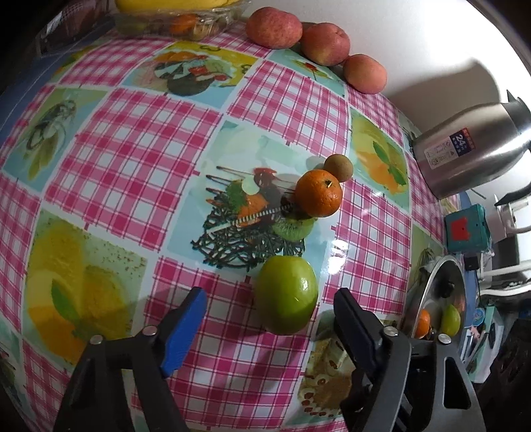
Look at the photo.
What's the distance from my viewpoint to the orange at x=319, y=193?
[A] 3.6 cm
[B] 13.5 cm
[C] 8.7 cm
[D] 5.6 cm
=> [B]
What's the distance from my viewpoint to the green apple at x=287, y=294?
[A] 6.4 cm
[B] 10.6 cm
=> [B]
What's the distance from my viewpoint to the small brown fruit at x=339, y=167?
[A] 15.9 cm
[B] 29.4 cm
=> [A]
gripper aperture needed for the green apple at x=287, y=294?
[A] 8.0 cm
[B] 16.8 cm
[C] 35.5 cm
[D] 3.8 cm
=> [D]
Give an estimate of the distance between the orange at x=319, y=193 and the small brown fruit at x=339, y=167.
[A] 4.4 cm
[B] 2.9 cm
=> [A]
